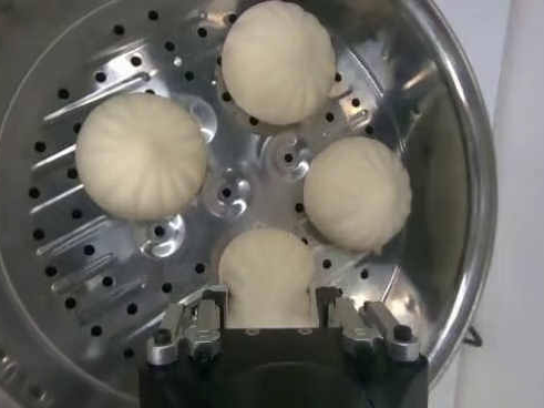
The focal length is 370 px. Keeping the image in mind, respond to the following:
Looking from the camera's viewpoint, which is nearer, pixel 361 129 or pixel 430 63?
pixel 430 63

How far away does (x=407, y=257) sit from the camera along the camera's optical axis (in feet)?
0.816

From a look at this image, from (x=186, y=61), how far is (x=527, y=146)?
435 millimetres

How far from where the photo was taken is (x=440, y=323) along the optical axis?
0.671 feet

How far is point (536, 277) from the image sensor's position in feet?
1.524

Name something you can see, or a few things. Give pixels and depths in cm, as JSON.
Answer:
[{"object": "perforated tray", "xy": [50, 277], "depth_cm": 20.9}]

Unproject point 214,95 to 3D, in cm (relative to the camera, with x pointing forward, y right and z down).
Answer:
(24.4, -3.9, -7.2)

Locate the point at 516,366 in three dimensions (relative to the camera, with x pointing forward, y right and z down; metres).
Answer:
(0.451, 0.294, 0.195)

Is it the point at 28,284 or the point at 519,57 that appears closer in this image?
the point at 28,284

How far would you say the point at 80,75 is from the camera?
222 millimetres

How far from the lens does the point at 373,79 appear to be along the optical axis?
0.257m

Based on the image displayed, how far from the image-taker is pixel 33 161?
211 mm

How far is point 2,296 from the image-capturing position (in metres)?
0.191

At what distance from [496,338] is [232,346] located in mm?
424

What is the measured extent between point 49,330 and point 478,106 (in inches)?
10.56

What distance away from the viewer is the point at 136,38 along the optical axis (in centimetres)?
23.2

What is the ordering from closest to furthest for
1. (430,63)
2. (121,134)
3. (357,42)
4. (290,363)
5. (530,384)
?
(290,363), (121,134), (430,63), (357,42), (530,384)

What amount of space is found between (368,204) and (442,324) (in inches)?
3.00
